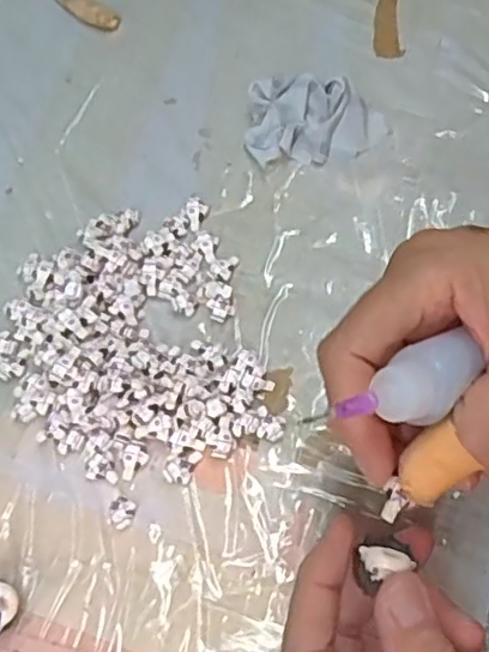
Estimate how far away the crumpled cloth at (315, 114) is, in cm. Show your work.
Edges: (244, 133), (387, 129)
Physical size: about 7.3 cm
Size in pixels = sqrt((387 - 244)^2 + (133 - 129)^2) = 143 px
Focal length: about 700 px
Distance = focal length * physical size / size in pixels = 700 * 7.3 / 143 = 35.7 cm
